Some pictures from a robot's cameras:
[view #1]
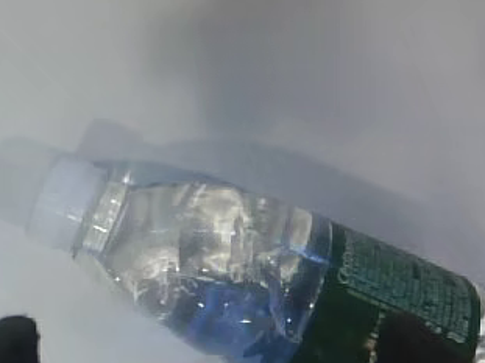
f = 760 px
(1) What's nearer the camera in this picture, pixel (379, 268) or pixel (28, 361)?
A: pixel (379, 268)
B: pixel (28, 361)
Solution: B
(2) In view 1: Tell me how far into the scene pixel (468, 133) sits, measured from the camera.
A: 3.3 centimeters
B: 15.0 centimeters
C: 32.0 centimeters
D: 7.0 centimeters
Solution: C
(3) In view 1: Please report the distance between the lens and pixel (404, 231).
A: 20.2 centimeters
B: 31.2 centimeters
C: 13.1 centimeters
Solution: B
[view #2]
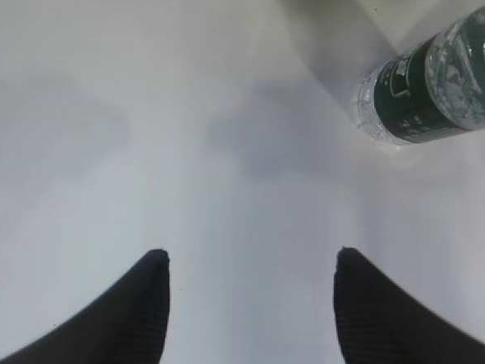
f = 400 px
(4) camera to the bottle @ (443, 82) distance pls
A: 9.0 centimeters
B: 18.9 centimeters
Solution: B
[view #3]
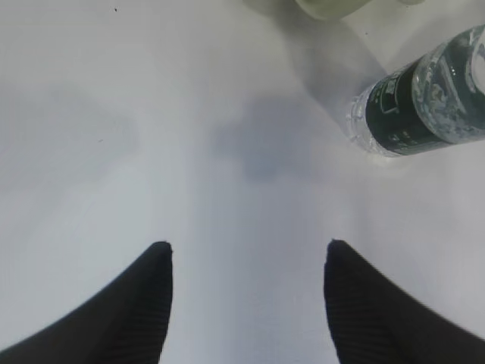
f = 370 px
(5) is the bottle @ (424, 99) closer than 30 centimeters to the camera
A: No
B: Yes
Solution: B
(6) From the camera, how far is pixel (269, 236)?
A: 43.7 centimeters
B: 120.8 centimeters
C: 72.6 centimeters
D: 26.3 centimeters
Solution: D
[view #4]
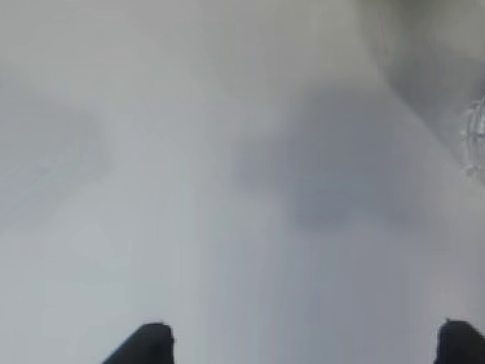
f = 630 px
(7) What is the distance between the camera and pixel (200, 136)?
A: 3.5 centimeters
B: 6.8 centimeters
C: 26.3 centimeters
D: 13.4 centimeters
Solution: C
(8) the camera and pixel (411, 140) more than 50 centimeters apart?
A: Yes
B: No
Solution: B
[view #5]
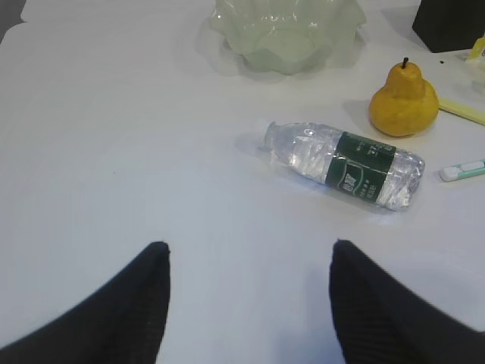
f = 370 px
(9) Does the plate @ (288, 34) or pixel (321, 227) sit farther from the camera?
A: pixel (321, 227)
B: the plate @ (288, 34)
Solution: B
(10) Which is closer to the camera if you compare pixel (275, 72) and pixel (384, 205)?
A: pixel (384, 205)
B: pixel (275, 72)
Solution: A
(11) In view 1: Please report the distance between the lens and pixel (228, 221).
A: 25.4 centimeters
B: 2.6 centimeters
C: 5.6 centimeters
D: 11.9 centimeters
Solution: A
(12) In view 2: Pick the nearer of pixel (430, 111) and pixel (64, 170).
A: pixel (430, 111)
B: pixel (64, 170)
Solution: A
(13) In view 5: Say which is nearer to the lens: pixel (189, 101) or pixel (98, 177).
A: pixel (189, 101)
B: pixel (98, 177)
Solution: B
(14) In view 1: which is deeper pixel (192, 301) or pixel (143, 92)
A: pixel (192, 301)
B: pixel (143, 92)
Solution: B
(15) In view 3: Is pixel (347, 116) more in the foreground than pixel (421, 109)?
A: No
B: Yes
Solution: A
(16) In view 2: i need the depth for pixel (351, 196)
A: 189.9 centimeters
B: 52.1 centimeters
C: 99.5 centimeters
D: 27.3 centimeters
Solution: D
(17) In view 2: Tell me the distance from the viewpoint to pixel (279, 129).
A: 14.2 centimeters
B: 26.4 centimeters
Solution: B
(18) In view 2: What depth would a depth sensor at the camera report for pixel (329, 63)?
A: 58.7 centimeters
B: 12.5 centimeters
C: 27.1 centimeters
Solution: C
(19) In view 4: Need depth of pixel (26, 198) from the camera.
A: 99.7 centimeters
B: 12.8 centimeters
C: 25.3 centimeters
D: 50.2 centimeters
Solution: C
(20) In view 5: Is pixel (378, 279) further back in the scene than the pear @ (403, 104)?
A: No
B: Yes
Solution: A
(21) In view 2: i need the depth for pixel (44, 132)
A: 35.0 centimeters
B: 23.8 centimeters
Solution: B
